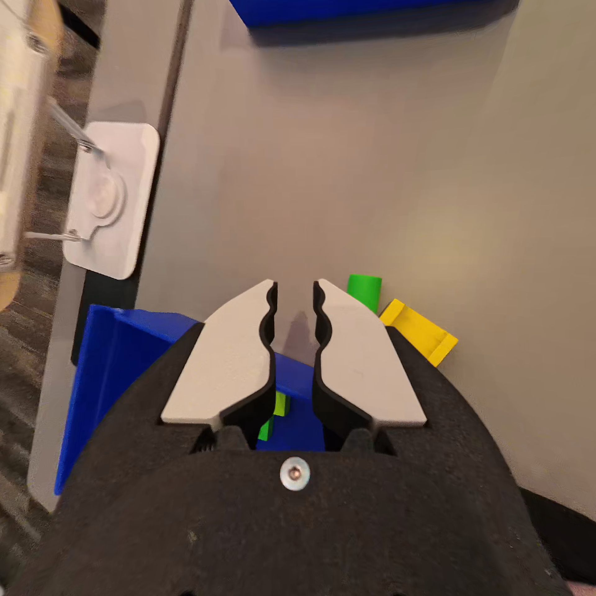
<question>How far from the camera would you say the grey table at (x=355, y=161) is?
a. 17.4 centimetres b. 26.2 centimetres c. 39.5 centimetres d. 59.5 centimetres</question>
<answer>b. 26.2 centimetres</answer>
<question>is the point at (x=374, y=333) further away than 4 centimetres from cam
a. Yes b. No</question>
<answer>a. Yes</answer>
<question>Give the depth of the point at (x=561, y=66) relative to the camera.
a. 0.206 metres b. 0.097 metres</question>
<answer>a. 0.206 metres</answer>
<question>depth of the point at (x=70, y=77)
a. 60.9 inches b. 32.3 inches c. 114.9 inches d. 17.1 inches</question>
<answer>a. 60.9 inches</answer>
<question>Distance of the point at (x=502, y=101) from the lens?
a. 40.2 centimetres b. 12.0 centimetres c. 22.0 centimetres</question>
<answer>c. 22.0 centimetres</answer>
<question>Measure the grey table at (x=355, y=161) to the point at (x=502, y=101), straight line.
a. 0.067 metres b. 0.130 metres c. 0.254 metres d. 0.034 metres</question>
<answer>b. 0.130 metres</answer>
